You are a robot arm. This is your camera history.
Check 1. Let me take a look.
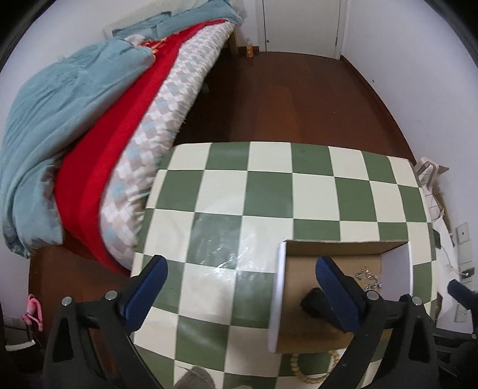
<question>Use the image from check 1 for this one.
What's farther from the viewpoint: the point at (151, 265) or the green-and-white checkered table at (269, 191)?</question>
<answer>green-and-white checkered table at (269, 191)</answer>
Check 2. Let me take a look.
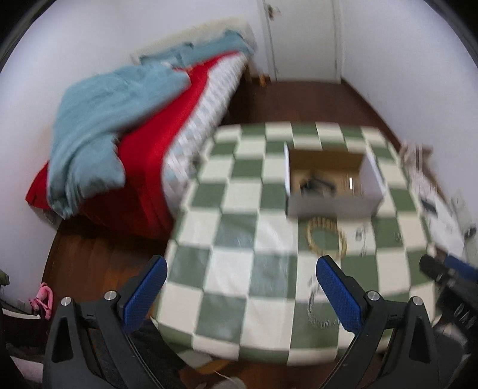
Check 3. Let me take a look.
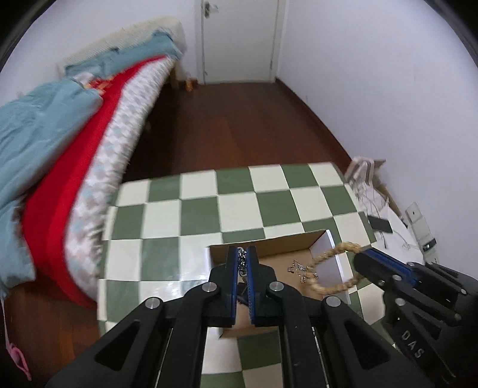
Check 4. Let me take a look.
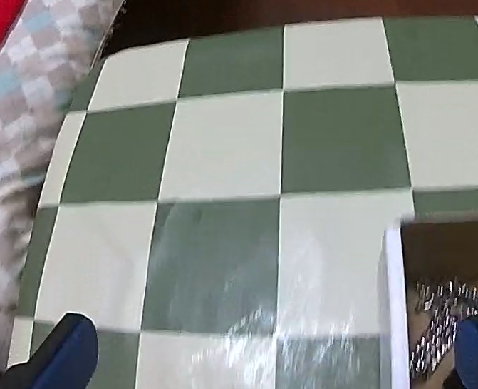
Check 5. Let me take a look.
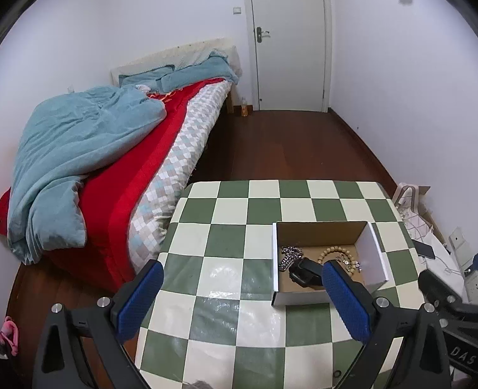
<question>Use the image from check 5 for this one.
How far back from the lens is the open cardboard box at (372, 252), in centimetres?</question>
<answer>25.3</answer>
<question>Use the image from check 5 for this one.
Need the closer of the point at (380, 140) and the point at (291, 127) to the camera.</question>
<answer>point at (380, 140)</answer>
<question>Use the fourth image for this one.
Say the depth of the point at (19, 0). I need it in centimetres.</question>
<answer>38.6</answer>
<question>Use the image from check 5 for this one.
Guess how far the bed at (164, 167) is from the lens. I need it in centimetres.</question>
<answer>54.9</answer>
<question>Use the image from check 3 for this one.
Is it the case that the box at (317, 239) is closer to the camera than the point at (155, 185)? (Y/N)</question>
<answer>Y</answer>
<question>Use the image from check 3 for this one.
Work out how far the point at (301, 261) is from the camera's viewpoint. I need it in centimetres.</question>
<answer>28.3</answer>
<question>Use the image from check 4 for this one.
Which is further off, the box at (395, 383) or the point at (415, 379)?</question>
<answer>point at (415, 379)</answer>
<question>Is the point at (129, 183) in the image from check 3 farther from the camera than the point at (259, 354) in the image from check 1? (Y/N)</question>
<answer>Y</answer>
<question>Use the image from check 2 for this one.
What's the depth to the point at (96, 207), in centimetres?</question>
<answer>56.0</answer>
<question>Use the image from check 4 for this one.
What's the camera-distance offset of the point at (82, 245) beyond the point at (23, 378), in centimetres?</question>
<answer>17.9</answer>
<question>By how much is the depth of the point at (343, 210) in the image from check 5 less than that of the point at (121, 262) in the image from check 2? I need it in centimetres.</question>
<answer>40.5</answer>
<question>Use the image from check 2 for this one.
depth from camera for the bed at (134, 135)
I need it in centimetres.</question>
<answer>52.6</answer>
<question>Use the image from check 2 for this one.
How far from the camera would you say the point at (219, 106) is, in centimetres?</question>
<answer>69.3</answer>
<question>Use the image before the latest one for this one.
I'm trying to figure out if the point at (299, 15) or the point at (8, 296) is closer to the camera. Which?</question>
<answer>point at (8, 296)</answer>
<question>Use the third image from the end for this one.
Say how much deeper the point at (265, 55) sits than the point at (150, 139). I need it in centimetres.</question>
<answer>42.7</answer>
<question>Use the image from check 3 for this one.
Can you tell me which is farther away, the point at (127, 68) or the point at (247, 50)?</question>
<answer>point at (247, 50)</answer>
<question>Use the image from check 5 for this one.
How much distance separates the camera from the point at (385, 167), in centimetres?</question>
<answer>106.5</answer>
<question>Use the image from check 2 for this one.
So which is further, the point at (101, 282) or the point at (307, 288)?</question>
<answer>point at (101, 282)</answer>
